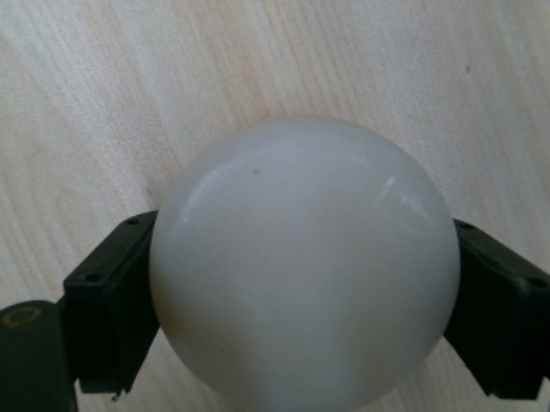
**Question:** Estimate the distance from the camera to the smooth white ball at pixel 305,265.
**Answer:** 0.069 m, roughly.

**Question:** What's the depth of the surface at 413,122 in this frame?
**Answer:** Looks like 0.105 m.

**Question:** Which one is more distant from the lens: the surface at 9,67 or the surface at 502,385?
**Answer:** I'd go with the surface at 9,67.

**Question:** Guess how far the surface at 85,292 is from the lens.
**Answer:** Maybe 0.063 m.

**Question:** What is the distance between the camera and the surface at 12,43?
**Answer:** It's about 0.096 m away.

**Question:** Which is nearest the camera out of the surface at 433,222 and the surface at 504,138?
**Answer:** Going with the surface at 433,222.

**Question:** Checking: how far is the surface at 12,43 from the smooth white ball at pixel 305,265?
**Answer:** Roughly 0.097 m in a straight line.

